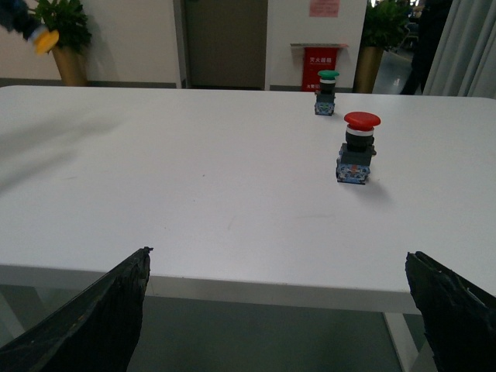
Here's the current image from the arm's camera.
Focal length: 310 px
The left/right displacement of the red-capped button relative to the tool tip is 0.108 meters to the right.
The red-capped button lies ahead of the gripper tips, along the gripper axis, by 0.243 meters.
